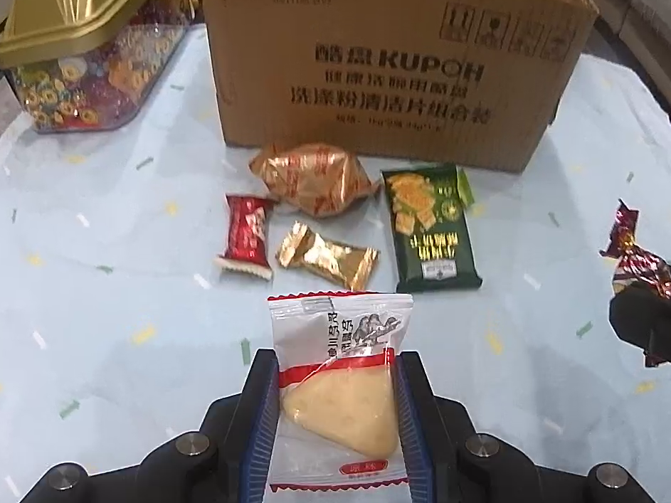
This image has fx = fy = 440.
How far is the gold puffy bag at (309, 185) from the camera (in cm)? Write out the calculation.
Actual span ≈ 4.4 cm
Edge pixels: (298, 210), (327, 145)
Span in the image = √((327 − 298)² + (210 − 145)²) = 71 px
Depth = focal length × actual span / span in the image = 440 × 4.4 / 71 = 27.3 cm
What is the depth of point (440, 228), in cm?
26.8
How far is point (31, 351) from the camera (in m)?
0.224
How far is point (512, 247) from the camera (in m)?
0.284
